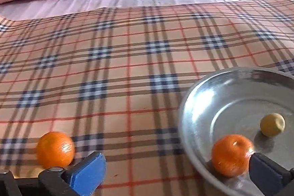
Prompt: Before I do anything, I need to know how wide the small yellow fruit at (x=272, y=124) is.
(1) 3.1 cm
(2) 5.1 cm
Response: 1

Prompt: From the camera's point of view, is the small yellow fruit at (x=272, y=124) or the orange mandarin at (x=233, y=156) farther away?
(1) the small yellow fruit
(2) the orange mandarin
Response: 1

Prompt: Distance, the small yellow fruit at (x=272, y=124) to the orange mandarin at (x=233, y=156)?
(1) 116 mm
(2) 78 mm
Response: 2

